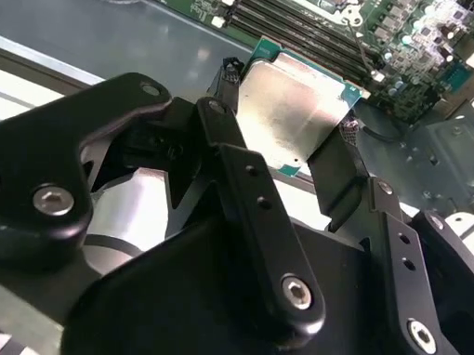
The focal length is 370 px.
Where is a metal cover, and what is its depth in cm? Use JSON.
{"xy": [291, 109], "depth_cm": 15.2}
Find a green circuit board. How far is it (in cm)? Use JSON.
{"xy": [407, 1], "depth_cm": 29.7}
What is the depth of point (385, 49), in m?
0.328
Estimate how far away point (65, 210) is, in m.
0.063
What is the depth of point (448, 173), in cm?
27.3
